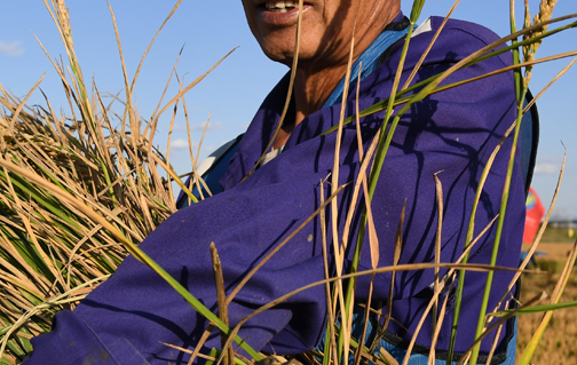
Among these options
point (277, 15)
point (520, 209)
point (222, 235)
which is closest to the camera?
point (222, 235)

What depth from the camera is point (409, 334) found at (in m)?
1.19

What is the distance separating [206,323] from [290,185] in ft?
0.75

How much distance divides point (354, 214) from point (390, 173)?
0.09m

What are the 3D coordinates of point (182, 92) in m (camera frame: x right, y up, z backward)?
(-0.23, 0.20, -1.75)

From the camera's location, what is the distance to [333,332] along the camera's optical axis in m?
1.09

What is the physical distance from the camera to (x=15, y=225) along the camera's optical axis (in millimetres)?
1501

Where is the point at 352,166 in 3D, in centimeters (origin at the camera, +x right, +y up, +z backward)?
(10, 2, -112)

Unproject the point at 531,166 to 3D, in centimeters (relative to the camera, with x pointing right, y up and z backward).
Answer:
(48, 3, -138)

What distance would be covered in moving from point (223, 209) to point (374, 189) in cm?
22

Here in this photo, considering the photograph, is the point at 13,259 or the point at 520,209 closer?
the point at 520,209

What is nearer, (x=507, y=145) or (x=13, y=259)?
(x=507, y=145)

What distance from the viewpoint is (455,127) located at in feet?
3.73

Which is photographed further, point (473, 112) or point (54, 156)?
point (54, 156)

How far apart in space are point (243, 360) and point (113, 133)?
761 mm

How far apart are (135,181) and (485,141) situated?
75 cm

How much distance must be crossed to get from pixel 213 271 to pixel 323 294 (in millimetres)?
165

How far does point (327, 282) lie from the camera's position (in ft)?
3.29

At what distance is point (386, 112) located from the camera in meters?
1.04

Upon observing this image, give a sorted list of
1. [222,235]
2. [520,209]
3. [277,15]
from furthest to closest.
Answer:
[277,15] → [520,209] → [222,235]

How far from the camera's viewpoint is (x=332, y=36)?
1.42 metres

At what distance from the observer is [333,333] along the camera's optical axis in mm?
1089

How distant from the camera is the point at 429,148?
3.71ft
